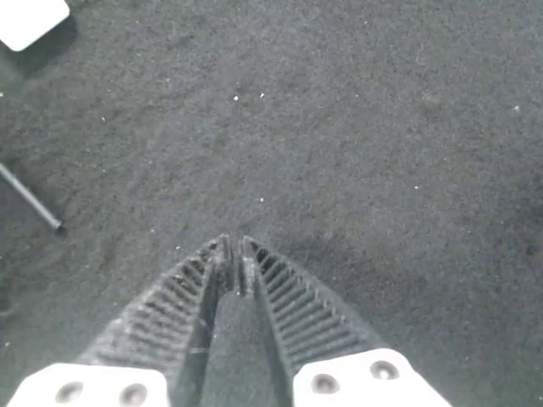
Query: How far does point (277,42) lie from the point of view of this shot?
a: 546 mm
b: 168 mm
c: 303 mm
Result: b
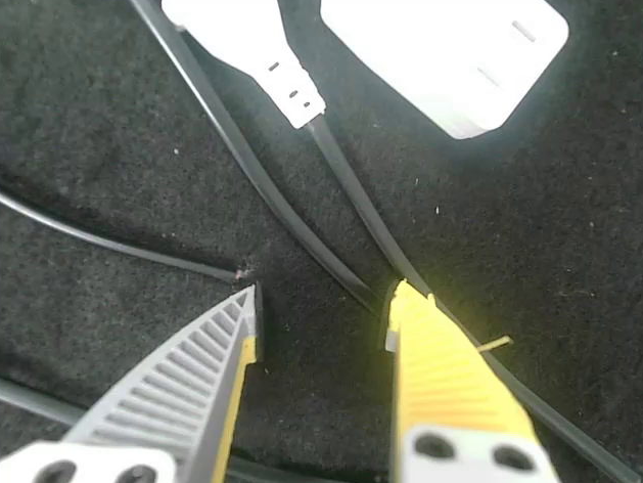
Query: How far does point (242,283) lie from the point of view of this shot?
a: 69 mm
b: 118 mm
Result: b
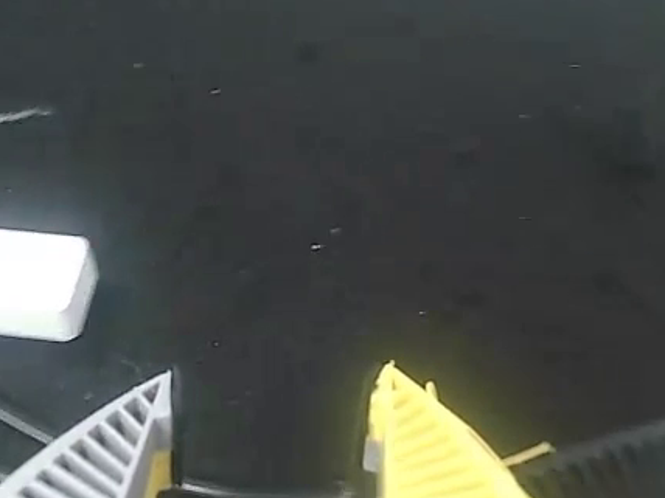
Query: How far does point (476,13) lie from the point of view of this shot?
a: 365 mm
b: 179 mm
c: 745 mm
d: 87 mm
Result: a
